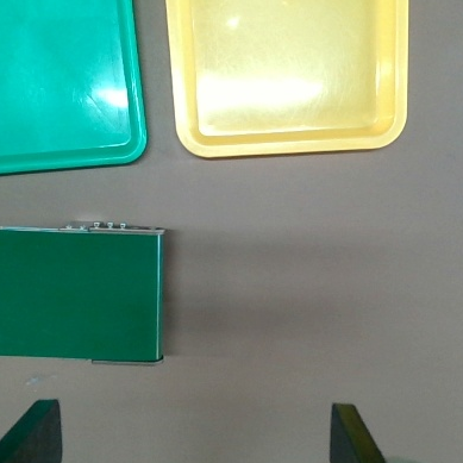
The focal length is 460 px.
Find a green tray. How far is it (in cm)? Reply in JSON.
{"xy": [24, 62], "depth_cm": 53.4}
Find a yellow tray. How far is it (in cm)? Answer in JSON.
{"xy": [286, 55], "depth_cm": 53.3}
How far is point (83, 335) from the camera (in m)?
0.526
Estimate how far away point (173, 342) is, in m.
0.597
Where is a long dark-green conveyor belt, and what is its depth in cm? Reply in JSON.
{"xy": [2, 287], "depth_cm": 51.4}
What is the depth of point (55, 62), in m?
0.534
